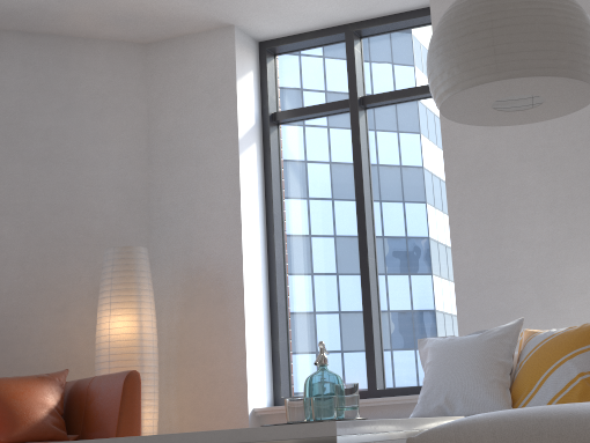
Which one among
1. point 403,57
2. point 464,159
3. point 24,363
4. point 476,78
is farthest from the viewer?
point 403,57

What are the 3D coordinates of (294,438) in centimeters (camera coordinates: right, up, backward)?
(0, -49, -237)

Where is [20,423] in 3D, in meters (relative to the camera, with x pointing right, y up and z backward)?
(-1.31, -0.96, -5.09)

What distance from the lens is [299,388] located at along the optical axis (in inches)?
255

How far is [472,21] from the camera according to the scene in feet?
10.6

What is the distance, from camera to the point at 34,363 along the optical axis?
617 centimetres

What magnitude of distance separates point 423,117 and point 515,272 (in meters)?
1.34

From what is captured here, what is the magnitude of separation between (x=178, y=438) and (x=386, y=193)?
4095 mm

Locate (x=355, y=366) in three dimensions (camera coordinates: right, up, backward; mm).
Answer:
(376, -886, -6337)

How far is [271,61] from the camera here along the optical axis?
6.89 m

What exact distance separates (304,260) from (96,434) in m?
1.92

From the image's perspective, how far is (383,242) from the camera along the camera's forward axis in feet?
21.0

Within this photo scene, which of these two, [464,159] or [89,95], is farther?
[89,95]

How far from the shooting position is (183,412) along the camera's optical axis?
6.26 metres

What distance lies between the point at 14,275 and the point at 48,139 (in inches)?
34.2

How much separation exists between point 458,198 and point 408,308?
2.83 ft

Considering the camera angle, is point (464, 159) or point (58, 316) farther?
point (58, 316)

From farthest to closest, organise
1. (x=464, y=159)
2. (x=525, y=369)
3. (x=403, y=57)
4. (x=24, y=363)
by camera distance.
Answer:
(x=403, y=57) → (x=24, y=363) → (x=464, y=159) → (x=525, y=369)

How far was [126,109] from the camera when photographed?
669 centimetres

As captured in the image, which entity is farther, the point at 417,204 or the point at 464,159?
the point at 417,204

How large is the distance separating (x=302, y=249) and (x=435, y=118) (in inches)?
47.0

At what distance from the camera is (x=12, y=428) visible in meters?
5.06

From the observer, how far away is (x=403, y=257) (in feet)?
20.7
